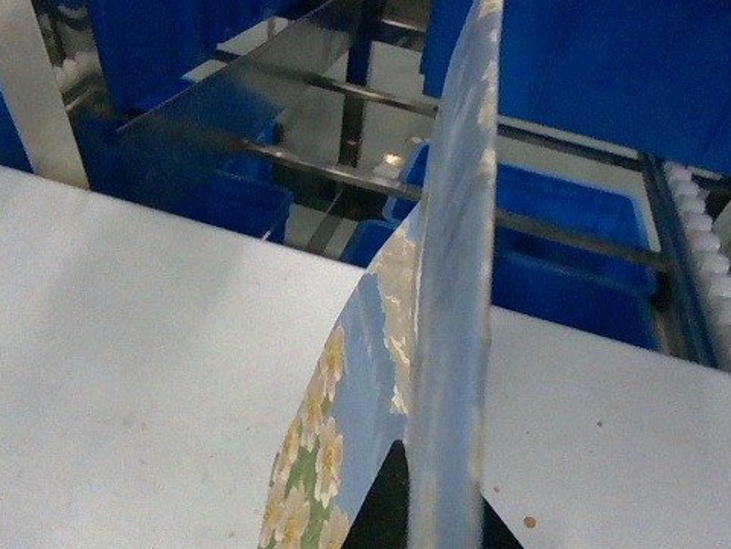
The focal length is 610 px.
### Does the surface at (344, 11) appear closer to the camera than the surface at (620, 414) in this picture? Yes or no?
no

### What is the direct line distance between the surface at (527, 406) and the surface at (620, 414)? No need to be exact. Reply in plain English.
I'd say 47 millimeters.

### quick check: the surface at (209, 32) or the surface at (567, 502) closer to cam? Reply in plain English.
It's the surface at (567, 502).

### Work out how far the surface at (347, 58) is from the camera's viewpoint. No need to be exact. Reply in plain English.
The camera is 1015 millimeters from the surface at (347, 58).

